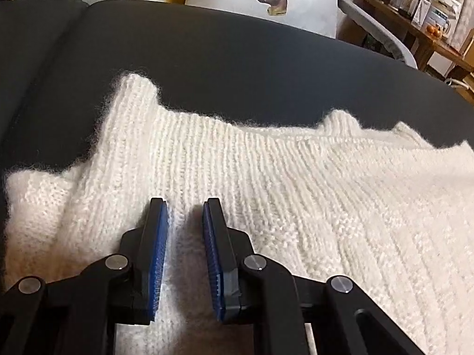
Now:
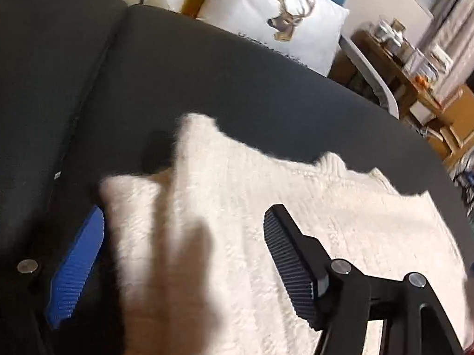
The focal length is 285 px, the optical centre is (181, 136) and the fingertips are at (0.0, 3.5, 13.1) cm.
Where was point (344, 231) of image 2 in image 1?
[360, 211]
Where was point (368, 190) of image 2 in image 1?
[394, 148]
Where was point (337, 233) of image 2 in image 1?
[348, 216]
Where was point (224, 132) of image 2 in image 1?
[168, 106]
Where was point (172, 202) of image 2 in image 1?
[81, 197]
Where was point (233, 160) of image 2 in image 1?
[179, 141]
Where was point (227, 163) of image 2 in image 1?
[168, 146]
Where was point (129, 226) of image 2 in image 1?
[19, 230]
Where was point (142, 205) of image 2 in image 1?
[40, 203]
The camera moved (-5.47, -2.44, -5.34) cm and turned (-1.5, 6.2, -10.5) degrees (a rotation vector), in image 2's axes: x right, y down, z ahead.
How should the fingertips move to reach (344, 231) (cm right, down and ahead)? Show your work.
Match in image 1: (360, 211)
Lens distortion: too large to triangulate
Depth ≈ 18.2 cm
Right of the camera ≈ 12.4 cm
Down from the camera ≈ 7.2 cm
Offset = (right, down, depth) - fingertips = (12.4, 7.2, 18.2) - (0.0, 3.5, 13.1) = (12.4, 3.7, 5.1) cm
Between the fingers? no
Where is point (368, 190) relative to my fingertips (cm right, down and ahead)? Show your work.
Match in image 1: (394, 148)
Lens distortion: too large to triangulate
Depth ≈ 25.7 cm
Right of the camera ≈ 20.4 cm
Down from the camera ≈ 5.8 cm
Offset = (right, down, depth) - fingertips = (20.4, 5.8, 25.7) - (0.0, 3.5, 13.1) = (20.4, 2.3, 12.6) cm
Between the fingers? no
